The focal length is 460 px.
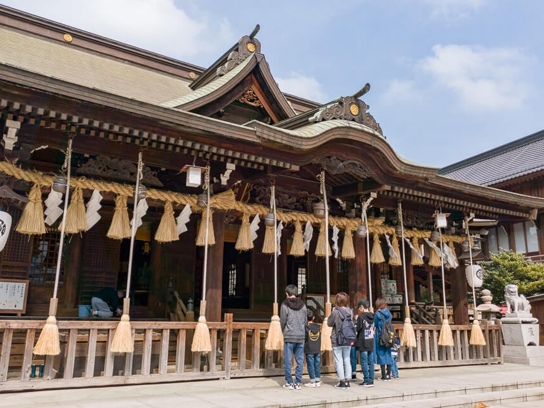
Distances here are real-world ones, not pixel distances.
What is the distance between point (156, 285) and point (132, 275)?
0.84 metres

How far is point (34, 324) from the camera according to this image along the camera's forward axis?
657cm

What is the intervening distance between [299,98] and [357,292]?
26.9 feet

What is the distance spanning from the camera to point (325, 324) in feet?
27.0

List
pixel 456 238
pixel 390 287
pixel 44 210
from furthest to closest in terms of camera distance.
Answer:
1. pixel 390 287
2. pixel 456 238
3. pixel 44 210

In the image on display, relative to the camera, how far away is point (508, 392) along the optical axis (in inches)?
332

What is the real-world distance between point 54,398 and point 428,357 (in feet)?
27.1

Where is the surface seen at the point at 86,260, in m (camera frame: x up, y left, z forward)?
(-1.36, 4.49, 10.94)

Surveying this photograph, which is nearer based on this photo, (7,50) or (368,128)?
(368,128)

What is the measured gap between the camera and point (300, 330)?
7.70 m

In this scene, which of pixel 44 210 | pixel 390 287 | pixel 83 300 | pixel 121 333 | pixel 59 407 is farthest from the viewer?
pixel 390 287

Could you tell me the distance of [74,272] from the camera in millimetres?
10633

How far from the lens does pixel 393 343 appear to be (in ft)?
29.2

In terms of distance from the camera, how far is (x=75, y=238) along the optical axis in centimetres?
1082

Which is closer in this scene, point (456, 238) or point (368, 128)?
point (368, 128)

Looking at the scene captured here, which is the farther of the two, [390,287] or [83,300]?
[390,287]

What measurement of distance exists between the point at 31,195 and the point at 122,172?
1601 mm

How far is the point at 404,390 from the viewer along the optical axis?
765 centimetres

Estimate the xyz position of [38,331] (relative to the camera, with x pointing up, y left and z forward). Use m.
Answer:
(-2.33, 4.28, 8.28)

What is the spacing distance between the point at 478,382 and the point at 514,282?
14747 mm

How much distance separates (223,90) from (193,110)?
0.95 meters

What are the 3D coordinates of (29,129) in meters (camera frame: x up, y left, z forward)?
(1.17, 3.84, 7.12)

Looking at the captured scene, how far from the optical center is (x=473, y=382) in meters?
8.69
